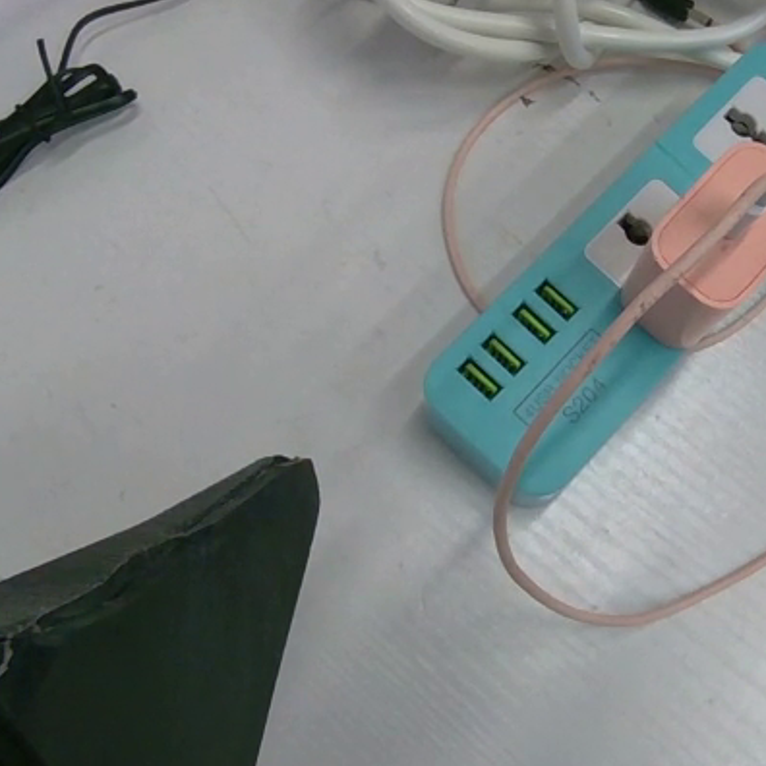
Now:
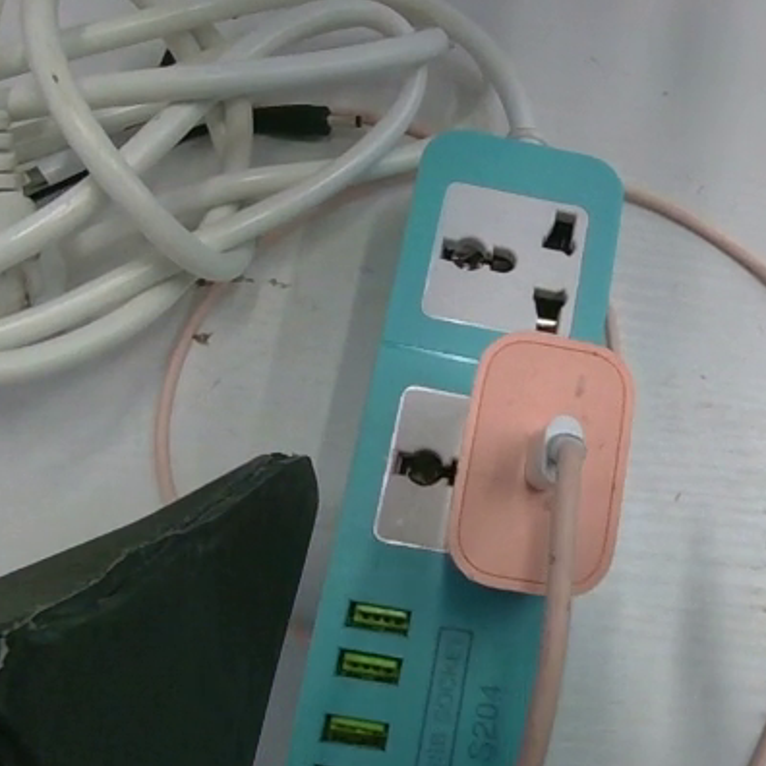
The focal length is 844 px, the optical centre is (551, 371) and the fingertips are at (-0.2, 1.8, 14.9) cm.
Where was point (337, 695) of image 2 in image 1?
[505, 327]
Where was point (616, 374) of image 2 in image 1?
out of view
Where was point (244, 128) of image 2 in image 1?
out of view
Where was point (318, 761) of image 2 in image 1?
[472, 356]
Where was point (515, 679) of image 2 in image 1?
[621, 387]
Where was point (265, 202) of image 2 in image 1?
[622, 30]
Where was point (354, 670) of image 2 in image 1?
[524, 320]
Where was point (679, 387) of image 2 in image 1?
out of view
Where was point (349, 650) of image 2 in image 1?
[527, 307]
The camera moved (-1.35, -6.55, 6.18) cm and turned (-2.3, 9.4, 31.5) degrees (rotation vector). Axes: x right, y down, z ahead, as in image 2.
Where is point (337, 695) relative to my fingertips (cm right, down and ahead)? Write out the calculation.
Match in image 1: (505, 327)
Lens distortion: small
Corrected for the turn = (505, 327) rotated by (2.3, -9.4, -31.5) degrees = (344, 362)
Shift in y = 362 - 695 = -333 px
Pixels from centre = 362 - 371 = -9 px
Depth = (focal length × move down - pixels from centre × move ahead) / shift = (844 × (-6.55) - (-9) × 6.18) / (-333) = (-5528.2 - (-55.62)) / (-333) = -5472.58 / (-333) = 16.4 cm
Right of the camera = (x - centre x) × depth / focal length = (337 - 551) × 16.4 / 844 = -4.2 cm
Down from the camera = (y - centre y) × depth / focal length = (695 - 371) × 16.4 / 844 = 6.3 cm
Offset = (right, down, depth) - fingertips = (-4.2, 6.3, 16.4) - (-0.2, 1.8, 14.9) = (-4.0, 4.5, 1.5) cm
Would closing now pinch that exact spot? no
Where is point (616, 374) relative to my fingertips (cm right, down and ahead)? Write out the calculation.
Match in image 1: out of view, so can't triangulate
Estimated depth ≈ 14.3 cm
Right of the camera = (x - centre x) × depth / focal length = (616 - 551) × 14.3 / 844 = 1.1 cm
Down from the camera = (y - centre y) × depth / focal length = (374 - 371) × 14.3 / 844 = 0.1 cm
Offset = (right, down, depth) - fingertips = (1.1, 0.1, 14.3) - (-0.2, 1.8, 14.9) = (1.3, -1.7, -0.6) cm
Would closing now pinch that exact spot? maybe
